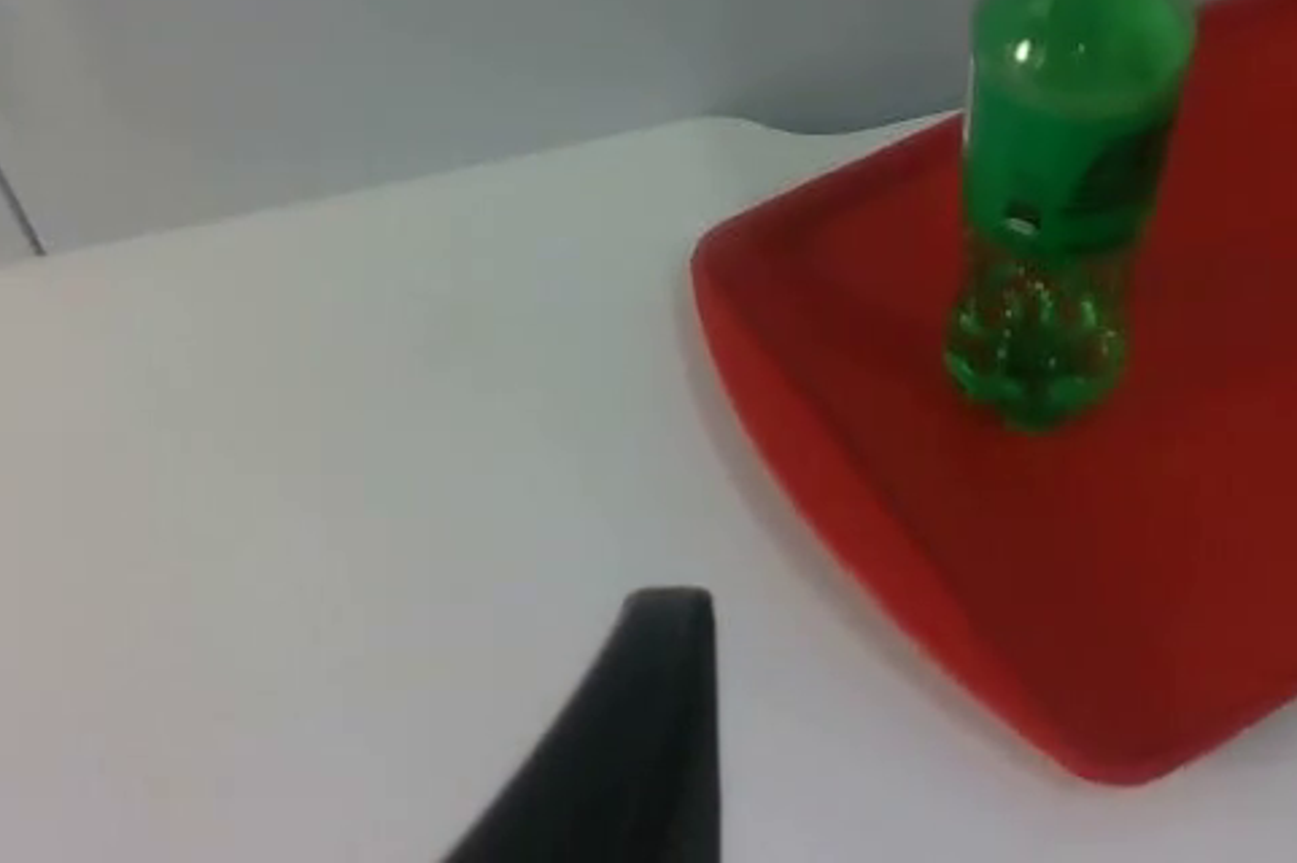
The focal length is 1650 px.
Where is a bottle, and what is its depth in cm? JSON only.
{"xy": [1085, 25], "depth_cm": 44.1}
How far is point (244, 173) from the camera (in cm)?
63.2
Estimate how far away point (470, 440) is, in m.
0.57
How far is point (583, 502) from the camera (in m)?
0.56
